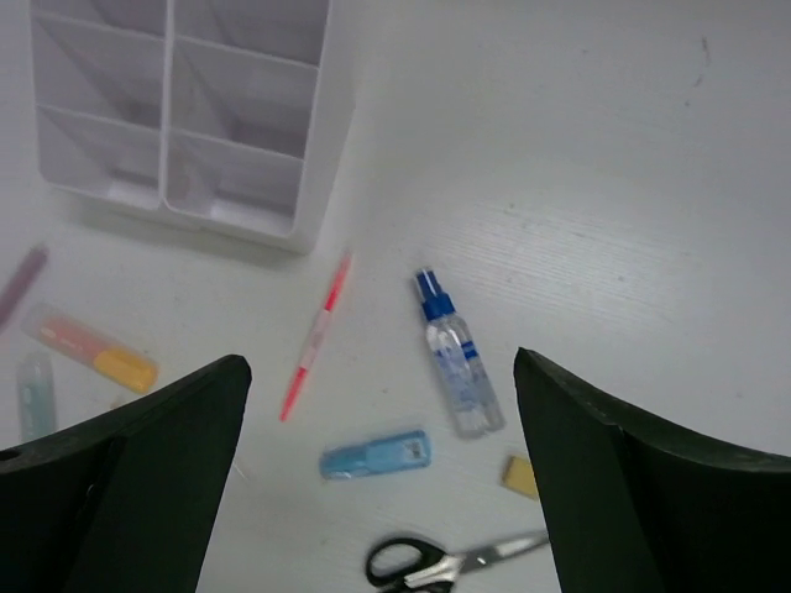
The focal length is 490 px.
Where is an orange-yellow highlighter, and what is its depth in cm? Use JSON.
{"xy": [51, 326], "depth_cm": 39.0}
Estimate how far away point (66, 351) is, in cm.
39.0
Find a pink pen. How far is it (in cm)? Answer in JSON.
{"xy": [323, 320], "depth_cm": 38.6}
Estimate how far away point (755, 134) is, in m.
0.386
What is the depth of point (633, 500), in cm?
7.5
